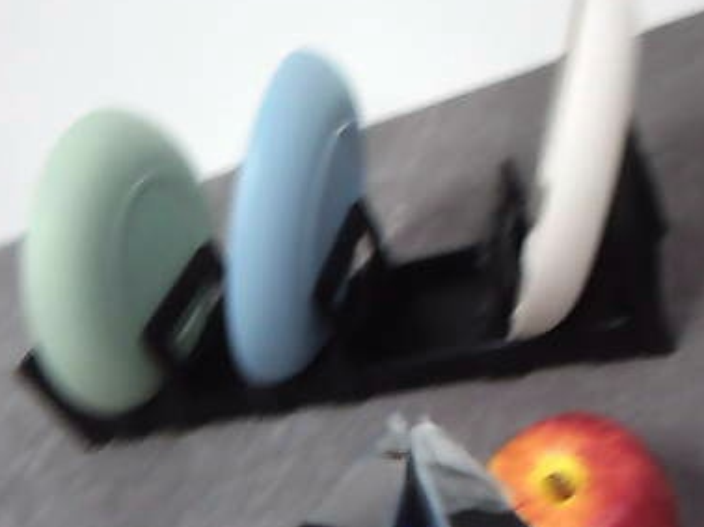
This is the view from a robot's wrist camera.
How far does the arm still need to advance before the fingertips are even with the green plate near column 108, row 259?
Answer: 329 millimeters
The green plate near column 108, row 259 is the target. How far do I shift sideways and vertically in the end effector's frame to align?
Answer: 168 millimeters left, 85 millimeters down
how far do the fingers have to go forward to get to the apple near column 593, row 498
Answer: 134 millimeters
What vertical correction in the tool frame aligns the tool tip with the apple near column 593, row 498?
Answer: 105 millimeters down
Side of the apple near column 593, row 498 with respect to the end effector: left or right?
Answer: Right
